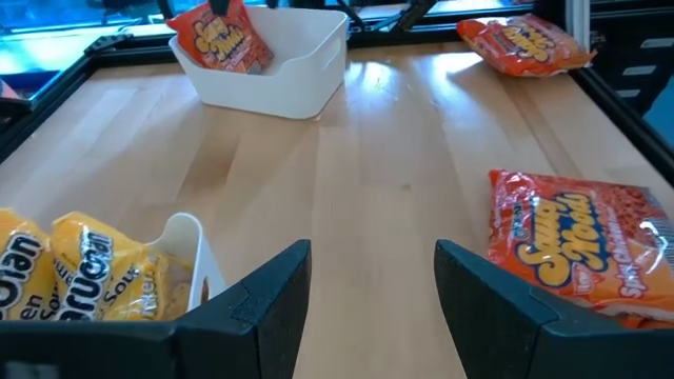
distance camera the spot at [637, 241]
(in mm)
It's roughly 218 mm from the lens.
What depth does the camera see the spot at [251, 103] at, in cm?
It's 43 cm away.
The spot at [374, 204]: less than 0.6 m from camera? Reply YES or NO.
YES
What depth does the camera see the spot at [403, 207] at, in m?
Roughly 0.31 m.
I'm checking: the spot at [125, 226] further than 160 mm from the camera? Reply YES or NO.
YES
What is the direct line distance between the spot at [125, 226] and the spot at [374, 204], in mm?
About 236 mm, straight-line.
